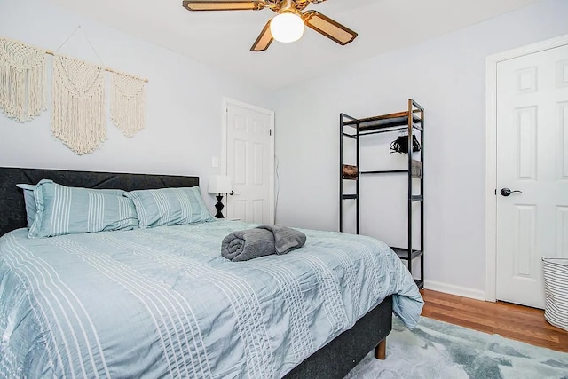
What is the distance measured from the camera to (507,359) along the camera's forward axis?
168cm

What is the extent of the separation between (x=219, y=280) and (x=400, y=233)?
2641mm

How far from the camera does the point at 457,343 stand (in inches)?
72.6

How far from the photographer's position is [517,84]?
2.49 meters

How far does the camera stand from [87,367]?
1.90 feet

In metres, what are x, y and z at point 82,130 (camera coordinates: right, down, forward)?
(-1.75, -0.52, 2.51)

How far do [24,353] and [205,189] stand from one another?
2.85 meters

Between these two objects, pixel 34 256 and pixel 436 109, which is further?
pixel 436 109

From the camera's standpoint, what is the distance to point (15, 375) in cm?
64

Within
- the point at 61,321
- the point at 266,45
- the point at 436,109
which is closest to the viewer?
the point at 61,321

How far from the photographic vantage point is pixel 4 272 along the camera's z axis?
1116 mm

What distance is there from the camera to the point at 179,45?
3.03 meters

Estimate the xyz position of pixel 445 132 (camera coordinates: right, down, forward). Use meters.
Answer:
(1.60, -0.56, 2.85)

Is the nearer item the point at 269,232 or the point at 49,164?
the point at 269,232

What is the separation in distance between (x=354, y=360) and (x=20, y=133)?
9.20 ft

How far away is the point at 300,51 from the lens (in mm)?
3158

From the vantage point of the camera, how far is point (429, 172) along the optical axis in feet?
9.67

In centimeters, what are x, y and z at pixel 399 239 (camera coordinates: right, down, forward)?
(126, 54, 313)

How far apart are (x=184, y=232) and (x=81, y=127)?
1.42 meters

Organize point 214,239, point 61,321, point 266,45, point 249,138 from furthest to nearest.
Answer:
1. point 249,138
2. point 266,45
3. point 214,239
4. point 61,321

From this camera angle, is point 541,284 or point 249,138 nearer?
point 541,284

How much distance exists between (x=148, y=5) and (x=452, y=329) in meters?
3.42

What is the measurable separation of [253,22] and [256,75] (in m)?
1.18
